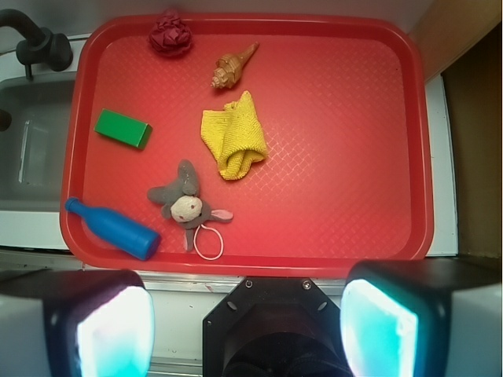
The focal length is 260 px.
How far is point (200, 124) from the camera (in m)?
0.30
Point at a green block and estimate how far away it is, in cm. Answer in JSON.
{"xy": [115, 126], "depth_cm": 29.0}
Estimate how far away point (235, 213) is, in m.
0.29
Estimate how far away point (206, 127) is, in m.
0.29
